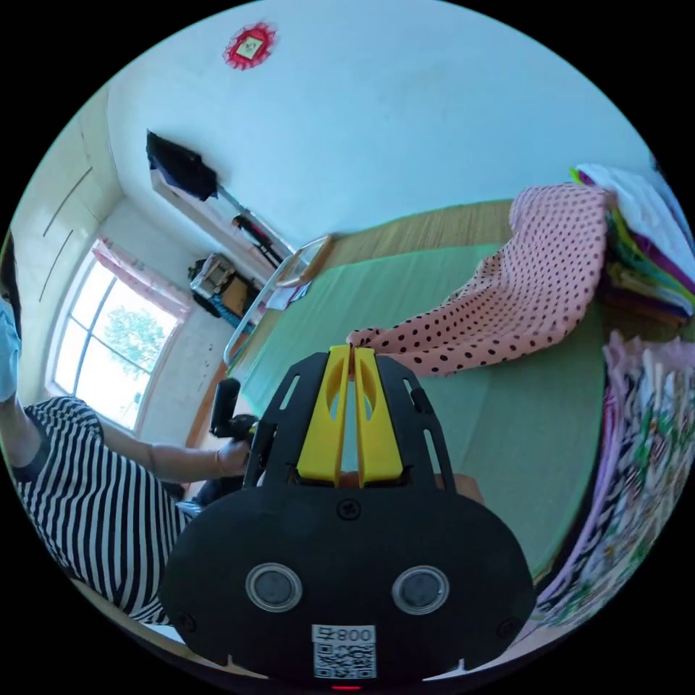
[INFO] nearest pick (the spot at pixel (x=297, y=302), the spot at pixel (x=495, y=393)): the spot at pixel (x=495, y=393)
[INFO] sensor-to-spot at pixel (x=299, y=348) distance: 106.1 centimetres
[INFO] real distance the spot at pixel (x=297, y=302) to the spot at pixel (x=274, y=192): 96.3 centimetres
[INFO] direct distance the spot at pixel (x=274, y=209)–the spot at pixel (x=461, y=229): 157.5 centimetres
